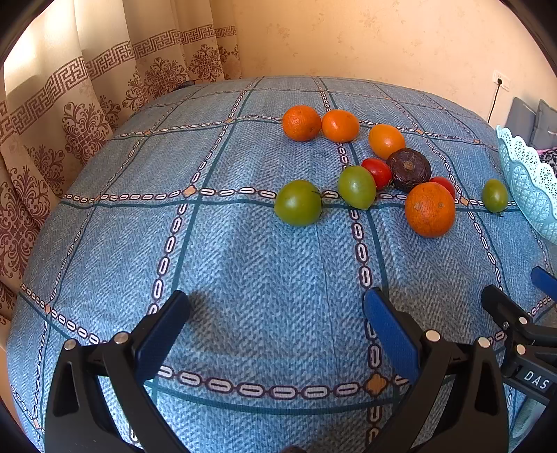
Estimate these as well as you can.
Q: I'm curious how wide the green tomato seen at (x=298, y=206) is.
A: For the green tomato seen at (x=298, y=206), the width is 0.028 metres.
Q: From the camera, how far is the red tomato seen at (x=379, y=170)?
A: Seen from the camera, the red tomato seen at (x=379, y=170) lies at a depth of 0.143 metres.
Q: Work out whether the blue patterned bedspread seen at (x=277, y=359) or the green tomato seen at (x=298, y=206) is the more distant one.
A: Looking at the blue patterned bedspread and the green tomato seen at (x=298, y=206), the one further back is the green tomato.
